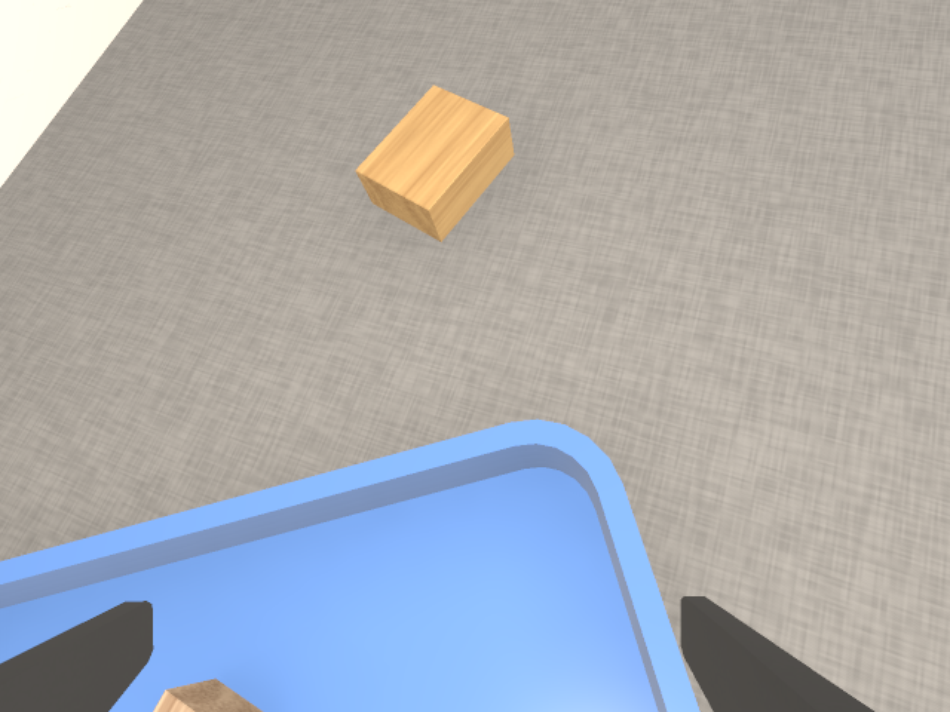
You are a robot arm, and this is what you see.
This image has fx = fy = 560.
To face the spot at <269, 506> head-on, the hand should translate 4.9 cm left and 0.7 cm up.
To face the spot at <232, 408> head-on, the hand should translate 8.4 cm left and 3.0 cm up.
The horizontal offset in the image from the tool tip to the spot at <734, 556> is 9.2 cm right.
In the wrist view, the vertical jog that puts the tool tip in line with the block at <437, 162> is 12.8 cm up.
